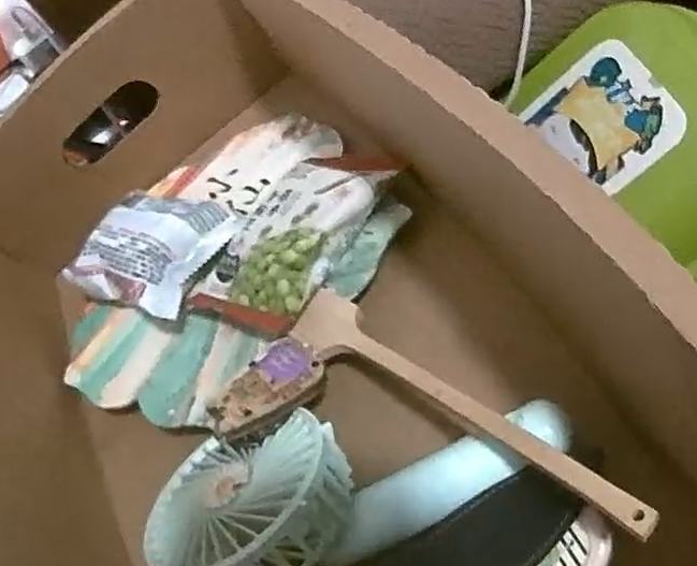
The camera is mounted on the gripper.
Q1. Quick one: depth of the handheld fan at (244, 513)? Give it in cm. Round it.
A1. 22 centimeters.

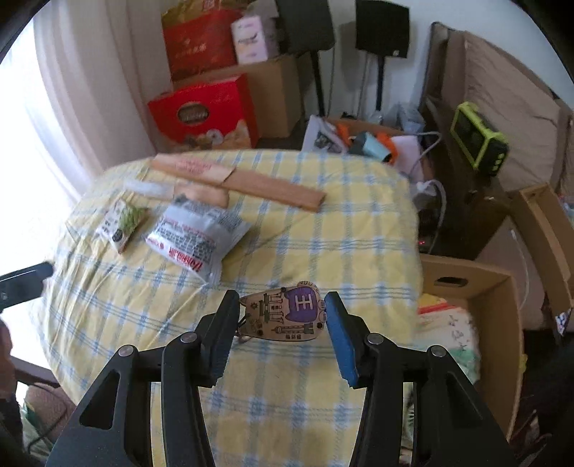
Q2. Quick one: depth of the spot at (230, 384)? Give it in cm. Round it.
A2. 13 centimeters.

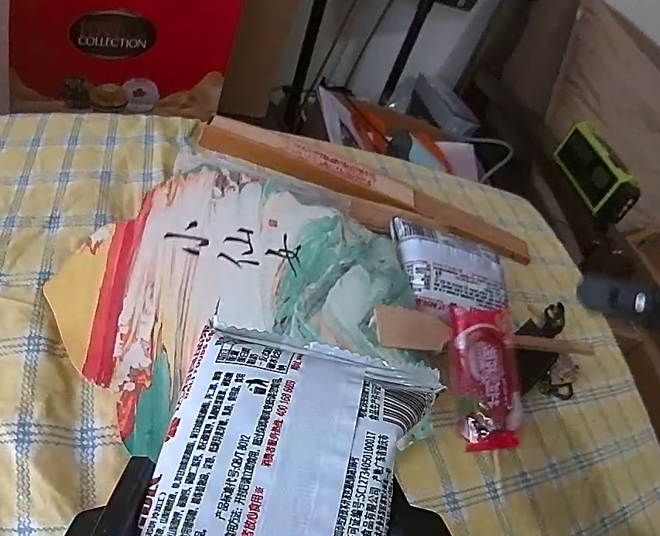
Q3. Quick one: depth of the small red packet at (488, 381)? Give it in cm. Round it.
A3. 26 centimeters.

